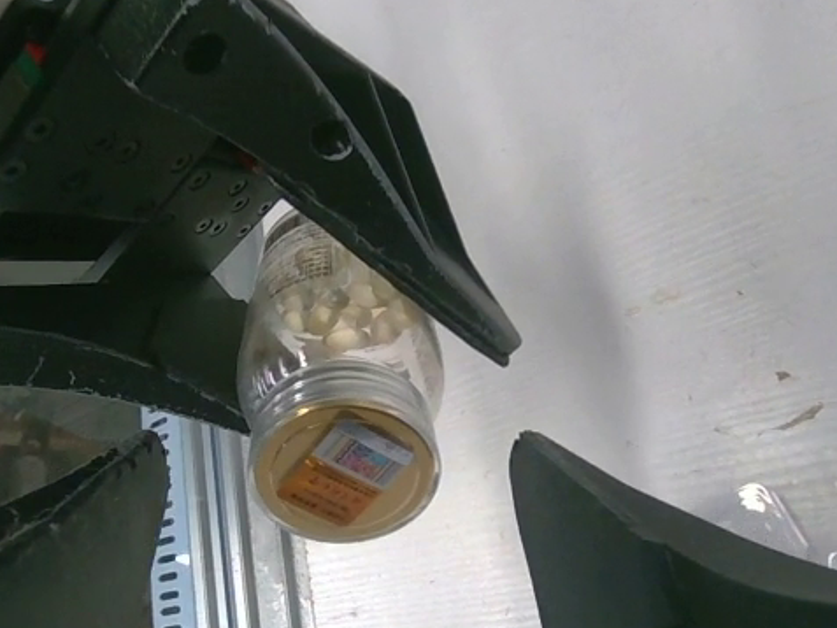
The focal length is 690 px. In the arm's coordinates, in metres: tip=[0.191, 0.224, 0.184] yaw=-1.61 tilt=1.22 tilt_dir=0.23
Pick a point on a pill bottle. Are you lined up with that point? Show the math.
Pill bottle: at (341, 378)
Spot straight below the gripper: (340, 445)
Gap right in the image ~ 0.010 m
Gap up in the image ~ 0.011 m
Image right, in the arm's axes = (cos(yaw), sin(yaw)) = (cos(-1.61), sin(-1.61)) = (-0.039, -0.999)
Image up, in the arm's axes = (-sin(yaw), cos(yaw)) = (0.999, -0.039)
Move = gap right * image right + gap up * image up = 0.010 * (-0.039, -0.999) + 0.011 * (0.999, -0.039) = (0.011, -0.010) m
Goal = tip + move = (0.191, 0.224) + (0.011, -0.010) = (0.202, 0.214) m
Length of the move = sqrt(0.011**2 + (-0.010)**2) = 0.015 m
Lined up (within 0.02 m)? 0.015 < 0.02, so yes
